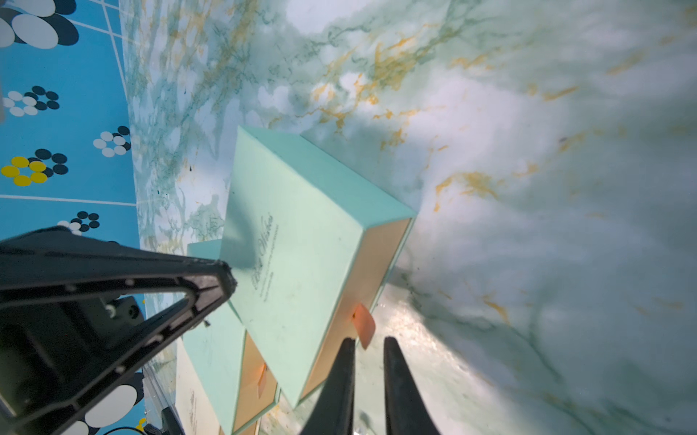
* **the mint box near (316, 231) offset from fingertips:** left by 1.7 centimetres; up by 4.3 centimetres; forward by 1.3 centimetres
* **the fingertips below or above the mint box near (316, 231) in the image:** below
